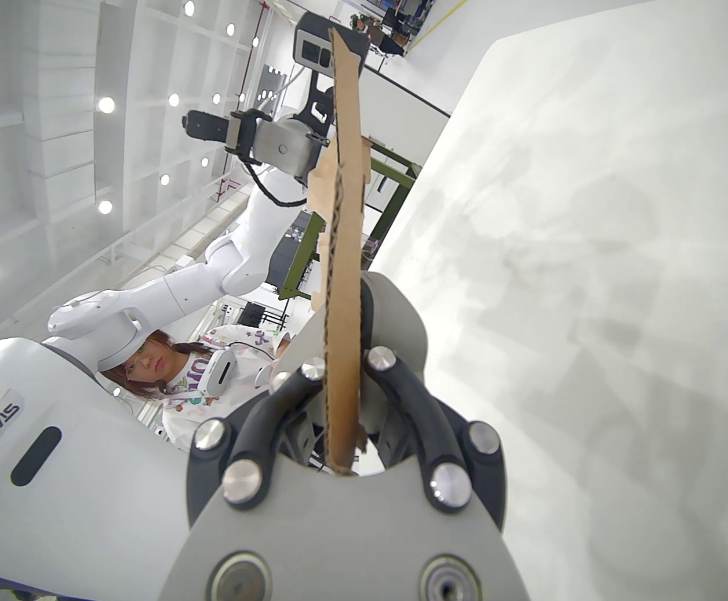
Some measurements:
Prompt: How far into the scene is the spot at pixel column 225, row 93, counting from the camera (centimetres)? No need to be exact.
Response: Depth: 535 cm.

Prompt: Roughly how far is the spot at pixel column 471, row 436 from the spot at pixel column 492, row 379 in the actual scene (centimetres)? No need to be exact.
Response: Approximately 19 cm.

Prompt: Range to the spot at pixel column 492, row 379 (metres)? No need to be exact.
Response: 0.24 m, roughly.

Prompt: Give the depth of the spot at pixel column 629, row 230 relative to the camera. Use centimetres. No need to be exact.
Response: Around 17 cm.

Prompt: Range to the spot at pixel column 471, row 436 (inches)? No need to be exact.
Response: Its depth is about 3 in.

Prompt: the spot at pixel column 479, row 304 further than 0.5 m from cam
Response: No.

